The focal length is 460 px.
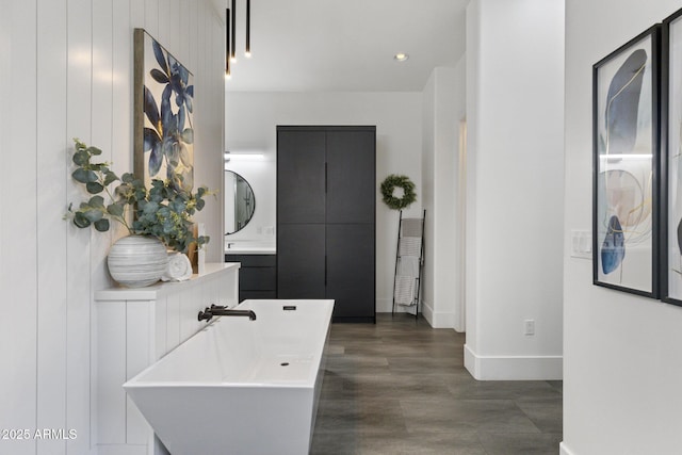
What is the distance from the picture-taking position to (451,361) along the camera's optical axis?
3783 millimetres

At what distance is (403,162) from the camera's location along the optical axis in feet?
19.4

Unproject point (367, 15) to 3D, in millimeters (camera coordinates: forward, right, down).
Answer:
(3750, 212, -1724)

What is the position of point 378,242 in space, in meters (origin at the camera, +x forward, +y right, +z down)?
(5.93, 0.49, 0.19)

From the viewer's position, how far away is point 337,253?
17.4 ft

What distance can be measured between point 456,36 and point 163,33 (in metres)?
2.70

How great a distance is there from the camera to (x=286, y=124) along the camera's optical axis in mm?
5918

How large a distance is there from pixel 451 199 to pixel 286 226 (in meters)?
1.88

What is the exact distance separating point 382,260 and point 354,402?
313 cm

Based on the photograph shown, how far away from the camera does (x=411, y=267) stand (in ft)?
18.6

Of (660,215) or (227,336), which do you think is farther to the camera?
(227,336)

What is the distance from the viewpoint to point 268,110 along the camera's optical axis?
5902mm

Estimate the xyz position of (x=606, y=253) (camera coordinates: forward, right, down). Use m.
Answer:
(1.72, 0.99, 0.10)

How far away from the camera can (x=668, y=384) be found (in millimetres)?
1420

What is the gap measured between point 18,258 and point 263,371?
1.75 meters

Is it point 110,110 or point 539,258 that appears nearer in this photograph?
point 110,110

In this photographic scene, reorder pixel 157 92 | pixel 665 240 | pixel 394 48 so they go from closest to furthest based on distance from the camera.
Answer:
pixel 665 240 → pixel 157 92 → pixel 394 48

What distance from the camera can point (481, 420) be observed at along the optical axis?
2.64 m

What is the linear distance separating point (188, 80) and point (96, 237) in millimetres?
1316

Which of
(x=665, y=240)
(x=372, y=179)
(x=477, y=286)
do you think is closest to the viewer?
(x=665, y=240)

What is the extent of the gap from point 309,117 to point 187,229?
13.3 feet

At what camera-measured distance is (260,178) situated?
5973mm
